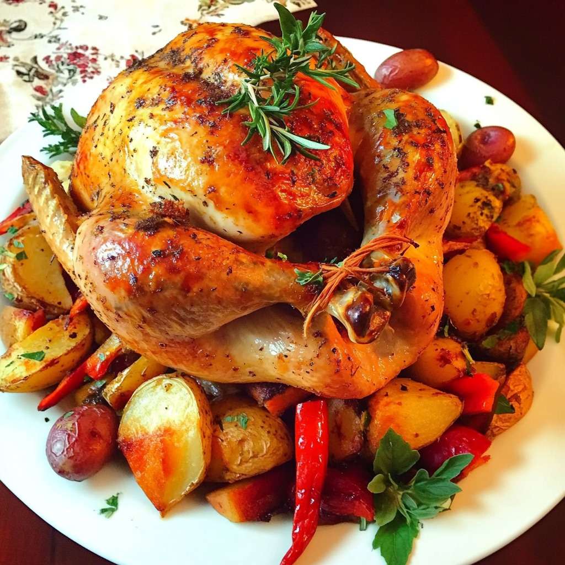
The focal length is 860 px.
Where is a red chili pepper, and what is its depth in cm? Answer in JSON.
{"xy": [455, 447], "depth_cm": 44.7}
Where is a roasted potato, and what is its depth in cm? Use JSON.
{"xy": [167, 438], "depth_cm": 44.0}
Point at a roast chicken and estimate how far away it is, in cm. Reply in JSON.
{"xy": [240, 203], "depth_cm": 41.0}
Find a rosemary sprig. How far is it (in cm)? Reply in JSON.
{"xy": [281, 85], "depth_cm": 41.7}
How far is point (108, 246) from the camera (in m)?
0.406
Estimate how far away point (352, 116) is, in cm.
46.8
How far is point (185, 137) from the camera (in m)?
0.419
